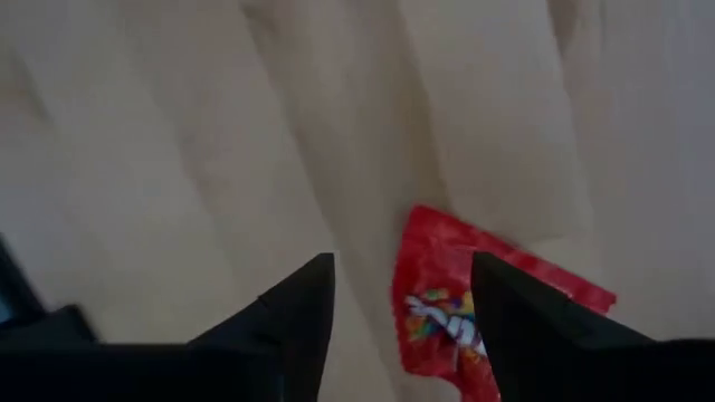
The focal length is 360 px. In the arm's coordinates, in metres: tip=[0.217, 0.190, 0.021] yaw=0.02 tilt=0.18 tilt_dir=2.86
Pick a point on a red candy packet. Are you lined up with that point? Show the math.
Red candy packet: at (441, 268)
Where the gripper would land: (401, 237)
Gap right in the picture: about 0.015 m
Gap up in the picture: about -0.008 m
Picture right, in the arm's axes = (cos(yaw), sin(yaw)) = (cos(0.02), sin(0.02)) = (1.000, 0.020)
Picture up, in the arm's axes = (-sin(yaw), cos(yaw)) = (-0.020, 1.000)
Move = gap right * picture right + gap up * picture up = 0.015 * (1.000, 0.020) + (-0.008) * (-0.020, 1.000) = (0.015, -0.008) m
Goal = tip + move = (0.217, 0.190) + (0.015, -0.008) = (0.232, 0.182) m
Length of the move = sqrt(0.015^2 + (-0.008)^2) = 0.017 m
Lined up (within 0.02 m)? 0.017 < 0.02, so yes
